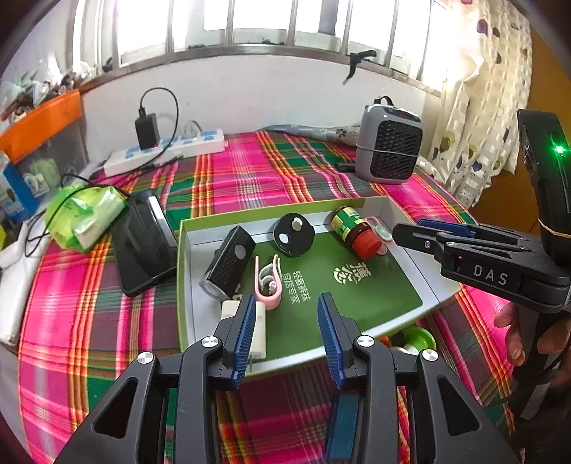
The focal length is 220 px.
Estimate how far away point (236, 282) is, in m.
0.173
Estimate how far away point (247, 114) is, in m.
0.445
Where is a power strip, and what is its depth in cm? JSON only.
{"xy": [167, 153], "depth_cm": 33.7}
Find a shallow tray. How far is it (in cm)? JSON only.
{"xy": [392, 289], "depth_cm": 19.4}
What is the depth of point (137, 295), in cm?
16.8
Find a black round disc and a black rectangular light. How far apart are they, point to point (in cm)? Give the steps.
Black round disc: pixel (293, 235), depth ≈ 21.1 cm
Black rectangular light: pixel (228, 266), depth ≈ 17.1 cm
Gap across the image ≈ 5.9 cm
Depth gap = 21.1 − 17.1 = 4.0 cm
Distance = √(gap across the image² + depth gap²) = √(5.9² + 4.0²) = 7.1 cm
